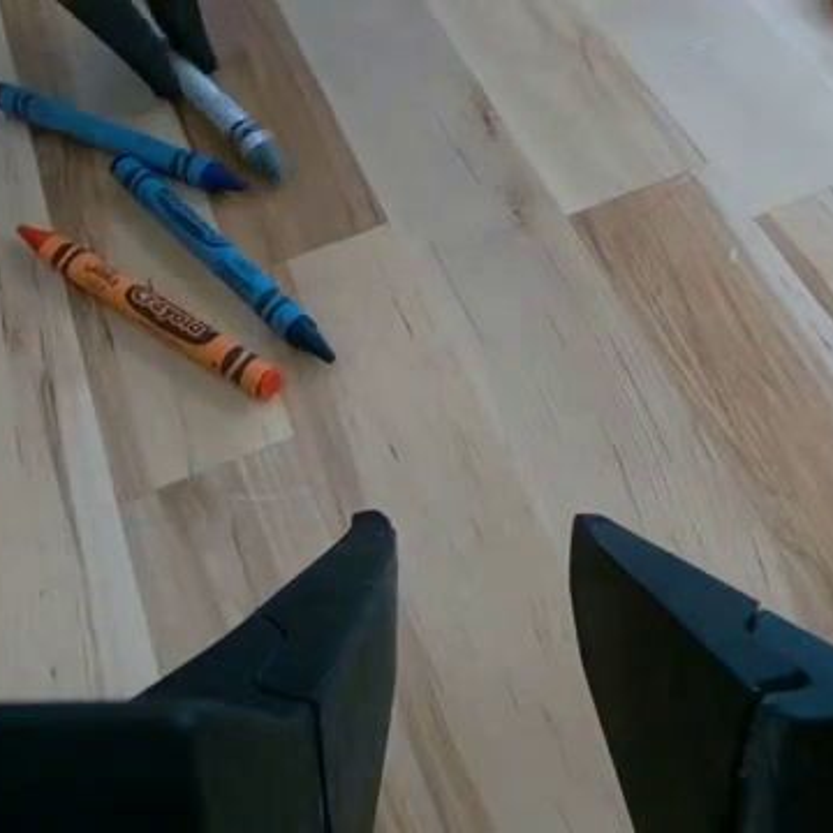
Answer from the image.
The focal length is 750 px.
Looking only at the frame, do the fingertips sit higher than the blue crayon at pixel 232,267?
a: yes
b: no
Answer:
b
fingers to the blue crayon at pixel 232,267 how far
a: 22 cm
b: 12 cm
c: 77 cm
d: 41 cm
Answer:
b
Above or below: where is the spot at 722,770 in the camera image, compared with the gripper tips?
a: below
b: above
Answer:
a
